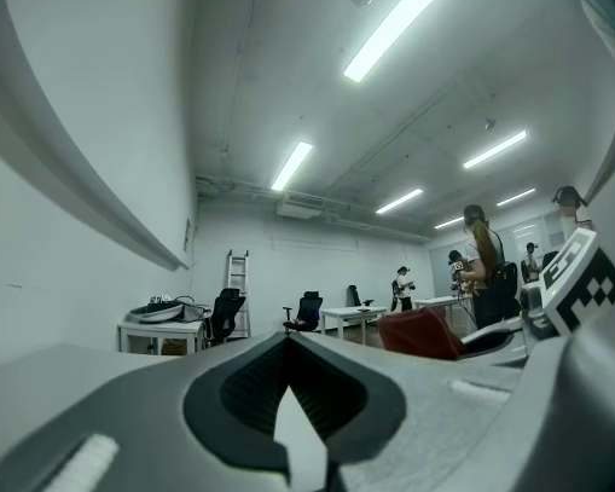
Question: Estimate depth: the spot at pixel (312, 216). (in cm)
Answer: 449.1

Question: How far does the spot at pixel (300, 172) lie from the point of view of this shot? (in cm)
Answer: 332.0

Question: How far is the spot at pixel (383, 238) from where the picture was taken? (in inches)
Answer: 222.2

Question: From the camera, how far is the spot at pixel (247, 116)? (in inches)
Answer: 78.1

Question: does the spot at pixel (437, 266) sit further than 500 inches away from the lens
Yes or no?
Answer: No

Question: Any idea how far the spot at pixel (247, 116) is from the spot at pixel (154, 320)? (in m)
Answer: 2.491

